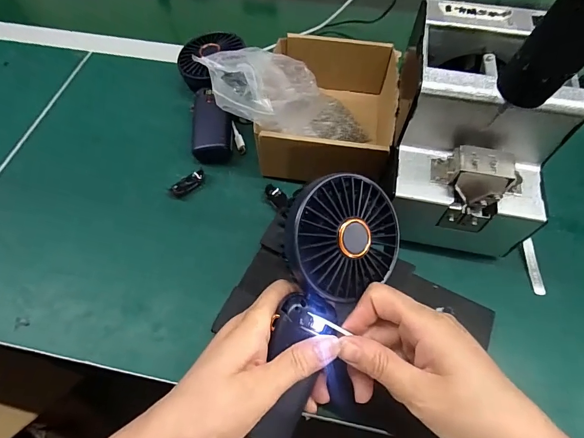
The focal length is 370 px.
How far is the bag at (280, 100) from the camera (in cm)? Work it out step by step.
Opposite edges: (192, 57), (368, 140)
Physical size: about 21.0 cm
Size in the image = sqrt((368 - 192)^2 + (140 - 57)^2) = 195 px
Distance = focal length * physical size / size in the image = 370 * 21.0 / 195 = 39.8 cm
